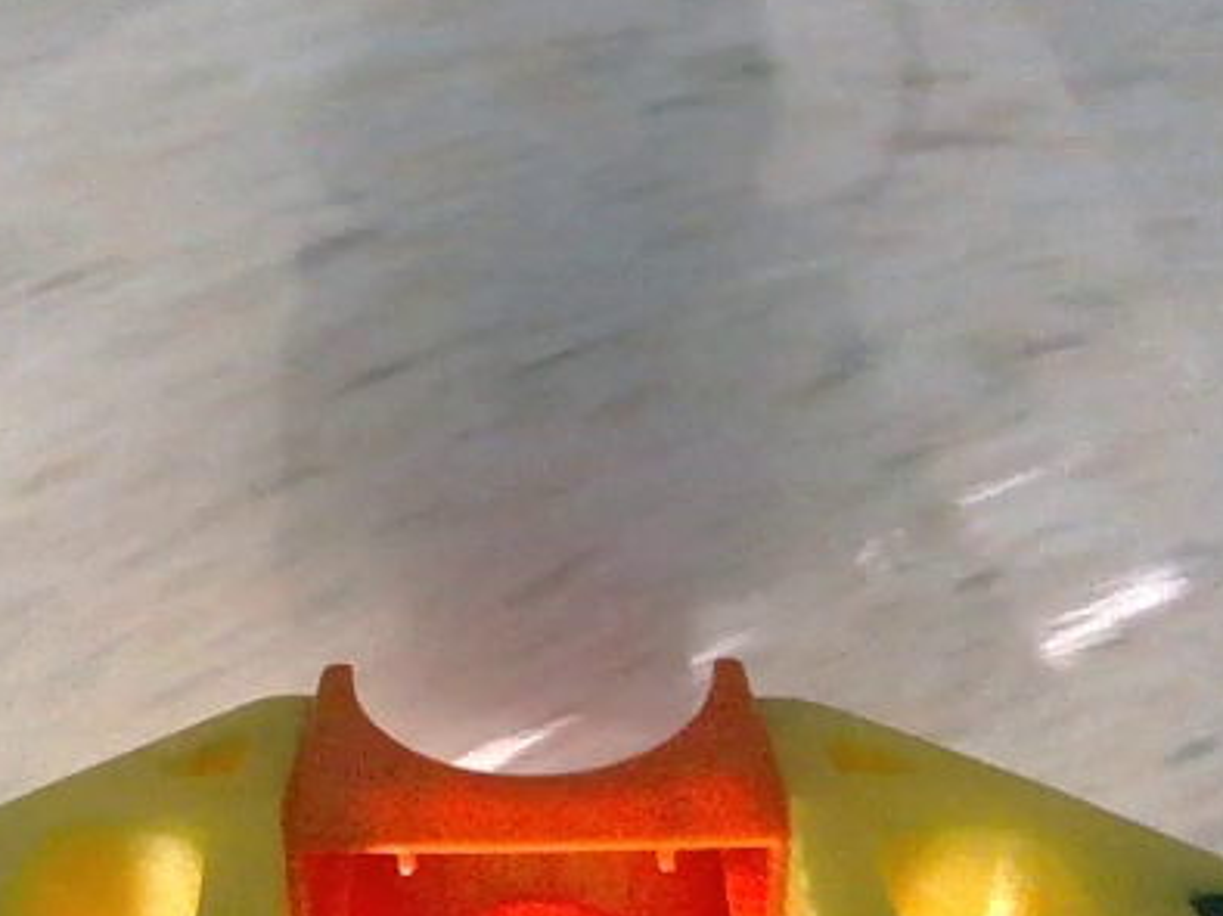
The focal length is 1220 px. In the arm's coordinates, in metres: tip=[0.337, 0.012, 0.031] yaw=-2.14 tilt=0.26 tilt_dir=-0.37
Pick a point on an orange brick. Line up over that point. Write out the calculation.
Orange brick: pixel (538, 895)
Where the gripper would land: (541, 768)
Offset right in the picture ≈ 0.000 m
Offset up in the picture ≈ 0.001 m
Picture right, in the arm's axes = (cos(yaw), sin(yaw)) = (cos(-2.14), sin(-2.14)) = (-0.539, -0.842)
Picture up, in the arm's axes = (-sin(yaw), cos(yaw)) = (0.842, -0.539)
Move = offset right × picture right + offset up × picture up = 0.000 × (-0.539, -0.842) + 0.001 × (0.842, -0.539) = (0.001, -0.001) m
New position = tip + move = (0.337, 0.012) + (0.001, -0.001) = (0.338, 0.011) m
Distance to move = √(0.001² + (-0.001)²) = 0.001 m
Lined up before moving (within 0.02 m)? 0.001 < 0.02, so yes
